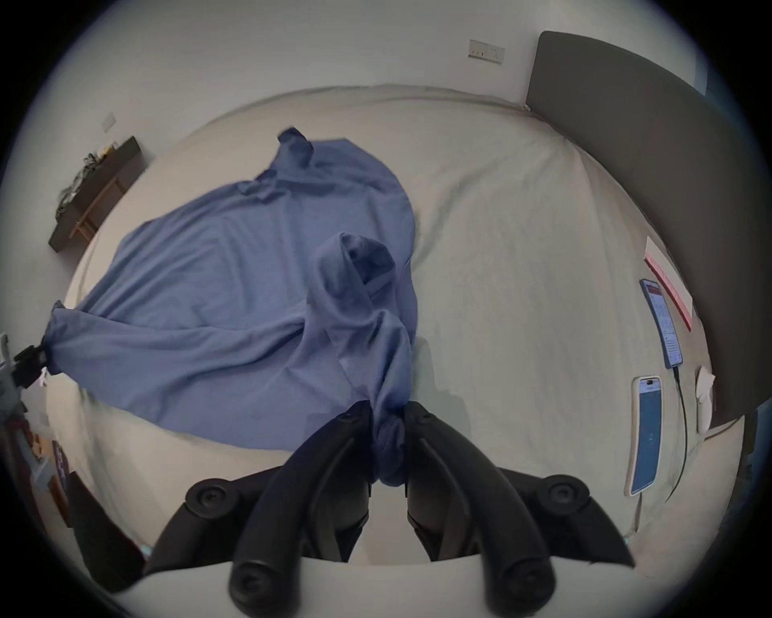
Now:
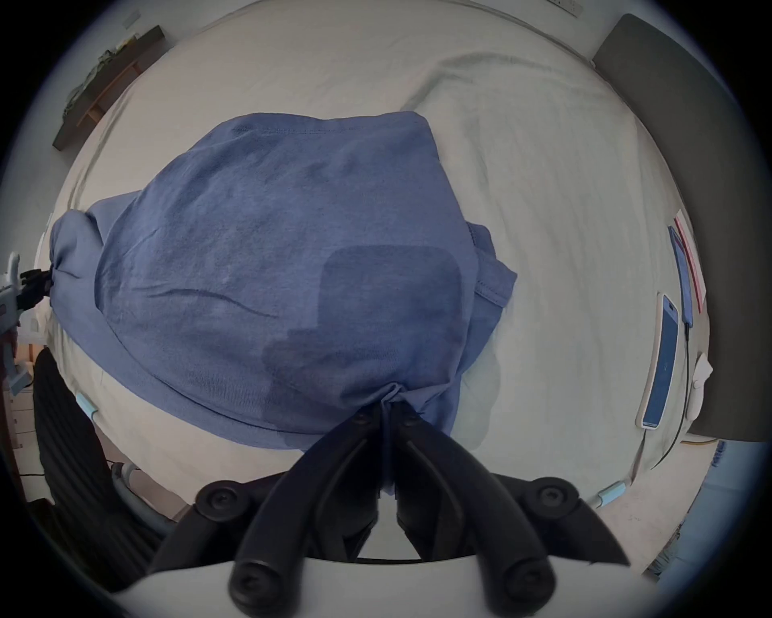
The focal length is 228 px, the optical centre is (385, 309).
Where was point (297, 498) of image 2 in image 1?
on the gripper
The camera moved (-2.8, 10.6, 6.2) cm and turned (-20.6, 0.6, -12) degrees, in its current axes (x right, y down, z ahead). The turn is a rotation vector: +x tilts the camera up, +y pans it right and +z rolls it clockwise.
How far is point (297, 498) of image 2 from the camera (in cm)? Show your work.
In image 1: it moves with the camera, so can't triangulate
Depth by eye ≈ 4.5 cm
